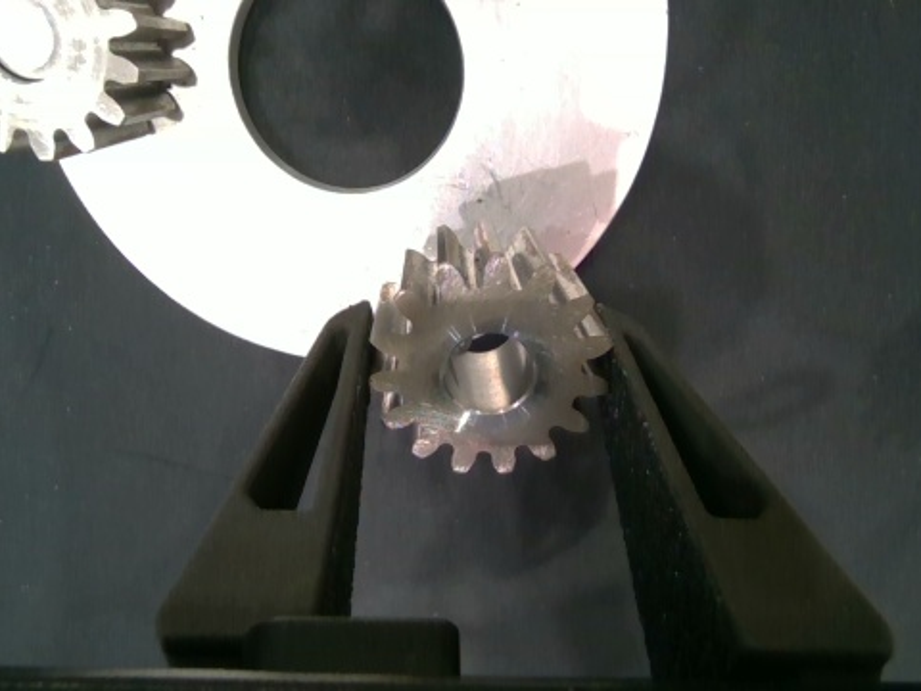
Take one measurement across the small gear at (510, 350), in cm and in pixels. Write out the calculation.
Actual span ≈ 3.8 cm
Opposite edges: (372, 345), (601, 354)
Apparent span = √((601 − 372)² + (354 − 345)²) = 229 px
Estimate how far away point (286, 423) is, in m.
0.088
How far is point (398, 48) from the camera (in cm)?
13.7
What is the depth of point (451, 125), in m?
0.143
